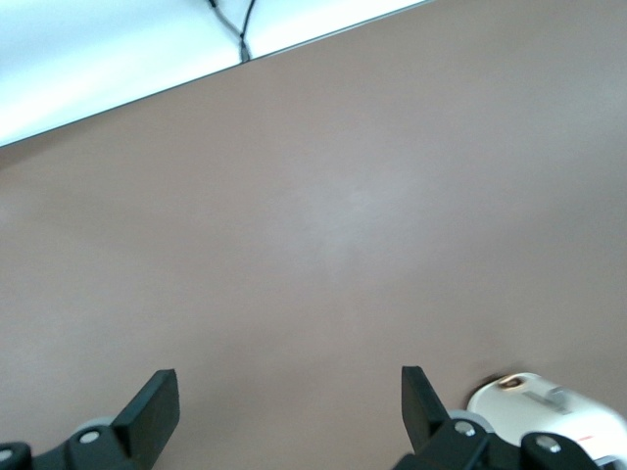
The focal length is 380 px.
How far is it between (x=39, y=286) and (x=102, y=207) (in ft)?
0.47

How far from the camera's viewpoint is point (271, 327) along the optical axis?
56.5cm

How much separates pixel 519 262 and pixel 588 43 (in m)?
0.40

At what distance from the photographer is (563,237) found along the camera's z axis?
0.61 metres

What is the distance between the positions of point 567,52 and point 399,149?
1.136ft

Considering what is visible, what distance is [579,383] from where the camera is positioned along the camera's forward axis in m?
0.60

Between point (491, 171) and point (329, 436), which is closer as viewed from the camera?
point (329, 436)

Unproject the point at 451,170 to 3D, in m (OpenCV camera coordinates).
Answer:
(0.217, -0.105, 0.606)

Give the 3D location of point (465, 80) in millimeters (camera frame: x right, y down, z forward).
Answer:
(247, -257, 620)

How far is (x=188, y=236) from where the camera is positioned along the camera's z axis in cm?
56.5

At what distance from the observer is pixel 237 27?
58.7 centimetres

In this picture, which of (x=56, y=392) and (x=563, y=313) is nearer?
(x=56, y=392)

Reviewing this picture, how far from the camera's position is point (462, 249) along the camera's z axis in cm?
59.8

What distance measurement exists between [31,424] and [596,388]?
0.85m

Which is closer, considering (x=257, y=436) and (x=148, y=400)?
(x=148, y=400)

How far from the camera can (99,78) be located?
0.56 metres

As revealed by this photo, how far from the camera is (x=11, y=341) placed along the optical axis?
0.53 metres

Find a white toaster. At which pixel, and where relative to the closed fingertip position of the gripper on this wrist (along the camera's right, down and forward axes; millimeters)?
(543,406), offset (298, 156, 311)
